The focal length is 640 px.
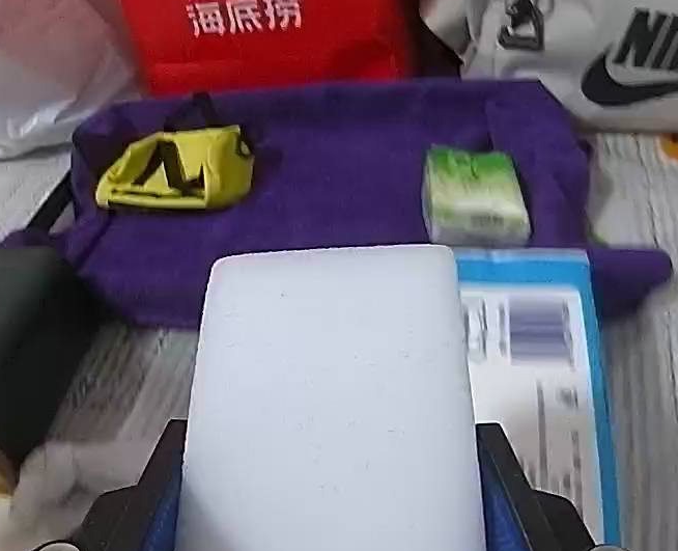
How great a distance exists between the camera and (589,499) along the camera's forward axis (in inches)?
7.36

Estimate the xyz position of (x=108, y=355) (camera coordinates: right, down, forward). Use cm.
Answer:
(-13.1, 4.6, 34.6)

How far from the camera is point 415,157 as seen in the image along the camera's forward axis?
16.92 inches

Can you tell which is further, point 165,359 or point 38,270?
point 165,359

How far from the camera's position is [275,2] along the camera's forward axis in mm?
446

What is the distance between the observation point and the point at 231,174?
419 mm

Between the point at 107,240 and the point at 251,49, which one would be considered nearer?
the point at 107,240

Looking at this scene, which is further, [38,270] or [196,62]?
[196,62]

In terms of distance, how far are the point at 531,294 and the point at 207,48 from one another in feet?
1.170

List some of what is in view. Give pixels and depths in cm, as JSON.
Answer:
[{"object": "blue carton", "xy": [540, 348], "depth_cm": 23.3}, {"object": "white foam sponge block", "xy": [333, 462], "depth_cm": 10.2}, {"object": "yellow-and-black folded cloth", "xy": [177, 171], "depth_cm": 43.7}, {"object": "small green tissue pack", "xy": [473, 192], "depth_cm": 35.3}, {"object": "purple towel", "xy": [354, 182], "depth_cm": 42.1}]

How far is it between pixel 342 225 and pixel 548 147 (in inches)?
5.30

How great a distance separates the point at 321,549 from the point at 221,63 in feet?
1.529

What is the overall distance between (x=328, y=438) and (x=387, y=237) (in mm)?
273

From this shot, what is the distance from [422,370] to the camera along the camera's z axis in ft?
0.360

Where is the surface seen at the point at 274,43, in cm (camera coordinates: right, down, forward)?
(-5.0, -18.0, 47.1)

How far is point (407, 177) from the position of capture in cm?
41.4

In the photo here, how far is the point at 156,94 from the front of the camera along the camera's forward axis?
0.542 m

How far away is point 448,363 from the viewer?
0.110 meters
